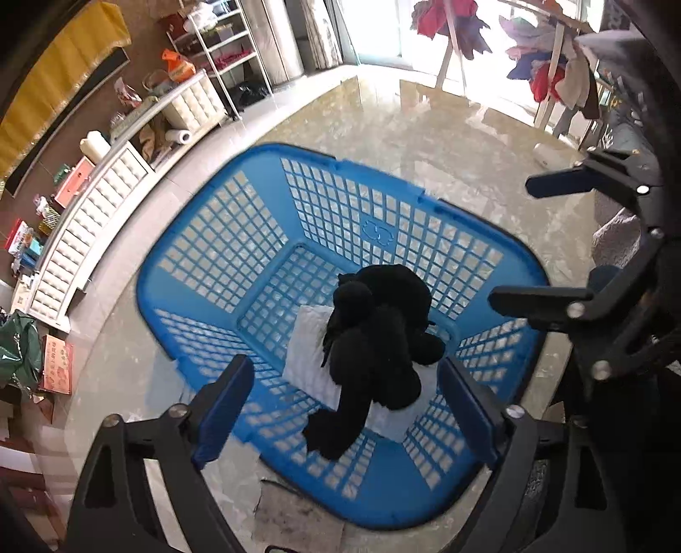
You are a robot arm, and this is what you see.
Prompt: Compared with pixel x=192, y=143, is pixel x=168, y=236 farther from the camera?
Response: No.

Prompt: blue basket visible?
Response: Yes.

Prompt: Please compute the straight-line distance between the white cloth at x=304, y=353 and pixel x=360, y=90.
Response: 21.2 in.

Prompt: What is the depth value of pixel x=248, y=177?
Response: 8.4 in.

